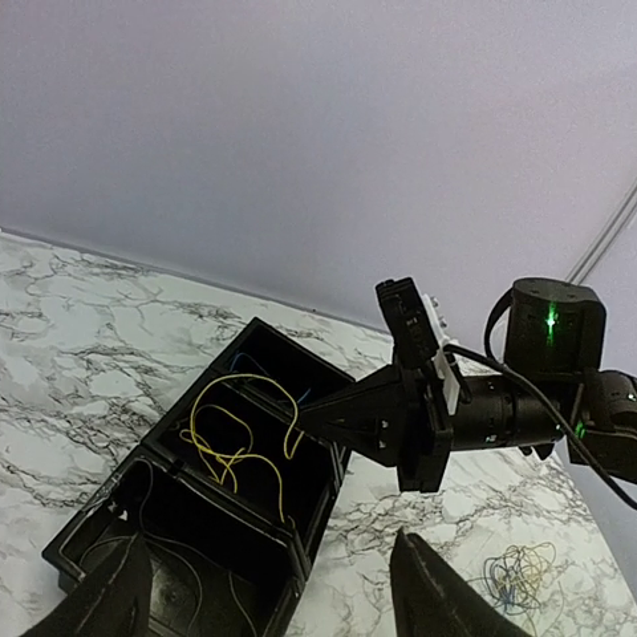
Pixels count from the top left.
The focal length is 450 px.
[request] Tell me the sideways offset of the black compartment box at pixel <239, 534> relative to the end effector. No need to be exact. Answer in a sentence.
[reply] Centering the tool tip on the black compartment box at pixel <239, 534> calls for a sideways translation of 2 cm left.
[request] How far in front of the tool tip does the black compartment box at pixel <239, 534> sit along the gripper's pointing direction, ignoring sideways offset? No need to be exact. Answer in a sentence.
[reply] Moving straight along its axis, the tool tip reaches the level of the black compartment box at pixel <239, 534> after 16 cm.
